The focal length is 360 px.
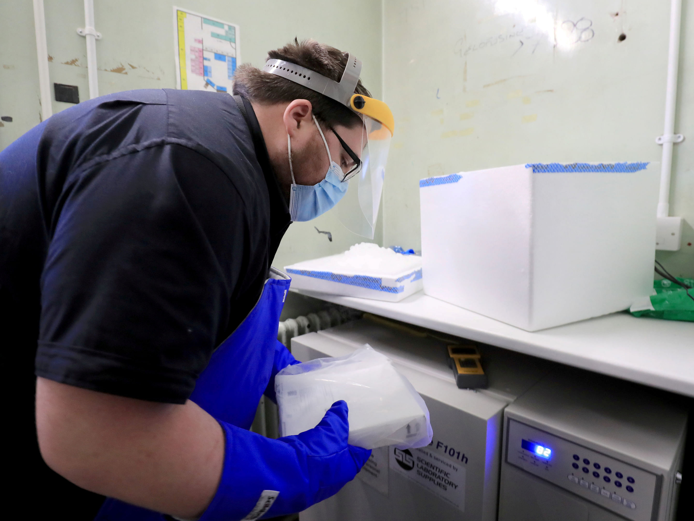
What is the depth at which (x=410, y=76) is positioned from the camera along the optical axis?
67.7 inches

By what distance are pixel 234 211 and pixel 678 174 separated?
129 cm

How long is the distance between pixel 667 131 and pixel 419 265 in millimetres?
788

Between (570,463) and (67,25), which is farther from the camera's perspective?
(67,25)

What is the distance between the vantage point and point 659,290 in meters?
1.03

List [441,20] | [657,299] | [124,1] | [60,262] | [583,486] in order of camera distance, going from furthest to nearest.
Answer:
[441,20] > [124,1] > [657,299] > [583,486] > [60,262]

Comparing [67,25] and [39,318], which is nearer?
[39,318]

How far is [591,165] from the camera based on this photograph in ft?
2.54

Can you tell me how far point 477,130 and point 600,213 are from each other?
80 centimetres

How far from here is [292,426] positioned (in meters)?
0.72

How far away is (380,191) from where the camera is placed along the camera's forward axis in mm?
913

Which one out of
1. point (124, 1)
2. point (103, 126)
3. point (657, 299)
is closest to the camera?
point (103, 126)

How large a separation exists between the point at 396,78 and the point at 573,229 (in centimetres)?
133

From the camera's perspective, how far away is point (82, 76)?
3.49 feet

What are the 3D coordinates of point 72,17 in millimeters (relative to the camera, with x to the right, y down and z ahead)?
(-791, -699, 1030)

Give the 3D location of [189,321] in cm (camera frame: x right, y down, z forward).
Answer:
(-16, 6, 37)

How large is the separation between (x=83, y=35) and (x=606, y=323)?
63.0 inches

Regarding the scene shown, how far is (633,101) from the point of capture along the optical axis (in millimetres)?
1129

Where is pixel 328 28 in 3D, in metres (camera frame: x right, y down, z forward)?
(-0.08, -1.04, 1.63)

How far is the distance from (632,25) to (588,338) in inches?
39.0

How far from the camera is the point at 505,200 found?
78 centimetres

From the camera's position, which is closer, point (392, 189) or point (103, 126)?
point (103, 126)

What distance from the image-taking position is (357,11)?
1718 millimetres
